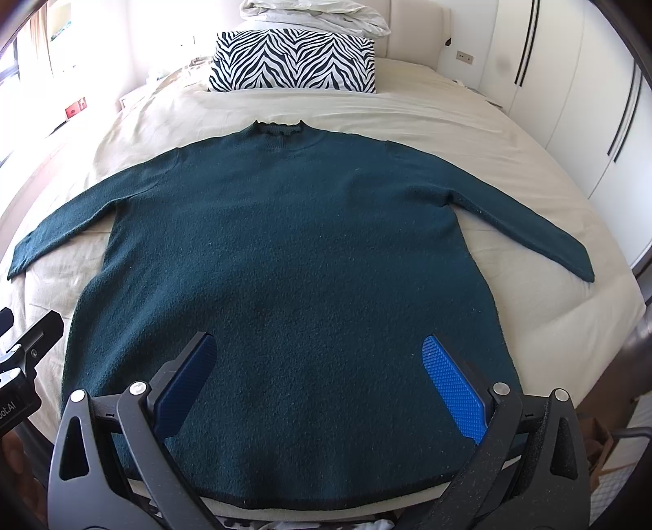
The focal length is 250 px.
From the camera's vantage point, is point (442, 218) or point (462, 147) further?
point (462, 147)

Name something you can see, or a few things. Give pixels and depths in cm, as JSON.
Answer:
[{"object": "bed", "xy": [448, 122], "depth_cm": 54.8}, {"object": "zebra pillow", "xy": [294, 61], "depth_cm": 64.4}]

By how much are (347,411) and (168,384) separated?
168mm

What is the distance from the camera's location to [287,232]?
0.996 feet

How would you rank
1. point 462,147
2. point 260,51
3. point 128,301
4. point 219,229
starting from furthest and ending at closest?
point 260,51, point 462,147, point 219,229, point 128,301

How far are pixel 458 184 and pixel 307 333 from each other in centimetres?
36.1

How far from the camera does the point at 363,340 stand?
0.752 ft

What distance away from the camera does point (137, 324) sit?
0.217 meters

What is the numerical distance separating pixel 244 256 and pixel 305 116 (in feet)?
1.323

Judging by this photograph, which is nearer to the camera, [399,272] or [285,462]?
[285,462]

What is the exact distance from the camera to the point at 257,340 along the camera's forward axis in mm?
226

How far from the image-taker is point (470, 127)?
1.822ft

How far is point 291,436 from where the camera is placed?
0.572 feet

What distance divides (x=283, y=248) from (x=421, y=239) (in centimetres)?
17.5

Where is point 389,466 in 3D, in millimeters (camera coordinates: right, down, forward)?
(60, 179, 156)

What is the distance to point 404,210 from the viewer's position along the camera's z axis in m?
0.335

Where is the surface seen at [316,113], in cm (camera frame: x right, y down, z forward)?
(-0.7, -35.1, 52.7)

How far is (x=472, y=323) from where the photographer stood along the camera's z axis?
238mm
